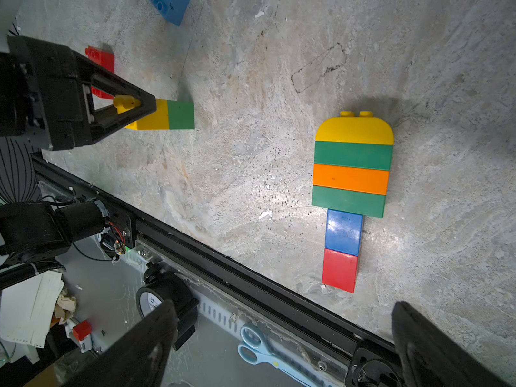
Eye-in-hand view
sideways alignment to the green brick near (362,203) (cm; use signs: + is right)	+6.9
sideways move to the red lego brick near (338,263) (cm; positive means right)	+5.5
the red lego brick near (338,263) approach depth from fingertips (cm)	9.8
the green brick near (362,203) depth from viewpoint (cm)	18.9
